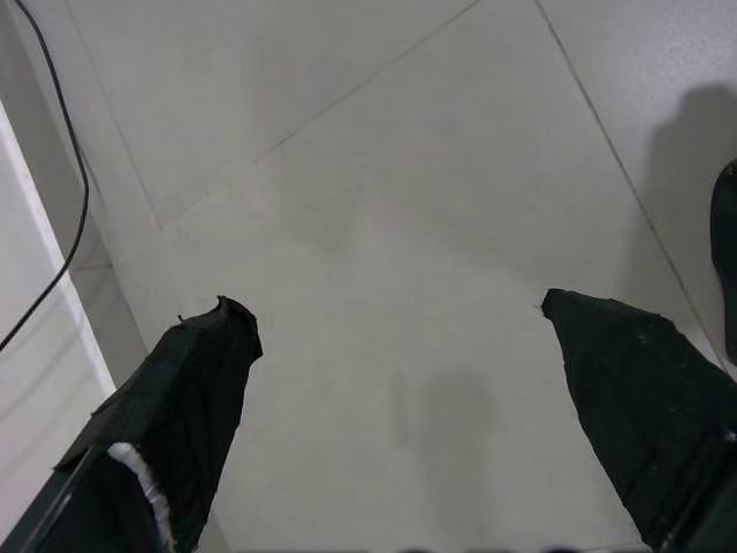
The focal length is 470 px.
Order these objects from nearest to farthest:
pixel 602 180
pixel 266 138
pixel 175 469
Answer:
pixel 175 469
pixel 602 180
pixel 266 138

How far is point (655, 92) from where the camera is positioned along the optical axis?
0.434m

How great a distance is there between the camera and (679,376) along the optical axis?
66 mm

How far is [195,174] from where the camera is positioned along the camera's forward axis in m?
0.634

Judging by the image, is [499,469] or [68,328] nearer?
[499,469]

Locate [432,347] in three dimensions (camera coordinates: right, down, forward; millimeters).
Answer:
(62, 75, 519)

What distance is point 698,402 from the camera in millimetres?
63

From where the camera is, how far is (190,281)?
0.651 m

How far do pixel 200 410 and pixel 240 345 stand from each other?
19mm

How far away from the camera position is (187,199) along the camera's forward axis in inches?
25.26

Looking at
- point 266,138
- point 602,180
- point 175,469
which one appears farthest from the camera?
point 266,138

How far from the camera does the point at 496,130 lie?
0.477 meters

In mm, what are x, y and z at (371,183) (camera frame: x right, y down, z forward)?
(-5, -105, 533)

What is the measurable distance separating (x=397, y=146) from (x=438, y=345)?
0.719 ft

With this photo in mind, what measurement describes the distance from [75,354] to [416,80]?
0.571 metres

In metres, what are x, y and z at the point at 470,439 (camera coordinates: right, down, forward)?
(0.101, 0.172, 0.510)

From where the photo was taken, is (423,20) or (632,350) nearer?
(632,350)

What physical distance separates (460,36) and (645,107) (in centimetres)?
18.9

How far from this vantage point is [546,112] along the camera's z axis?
45.9cm

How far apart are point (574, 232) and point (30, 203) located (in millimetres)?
716

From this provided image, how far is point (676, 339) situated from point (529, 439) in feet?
1.476

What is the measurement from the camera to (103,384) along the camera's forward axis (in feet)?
2.165

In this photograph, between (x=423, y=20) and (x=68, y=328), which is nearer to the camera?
(x=423, y=20)
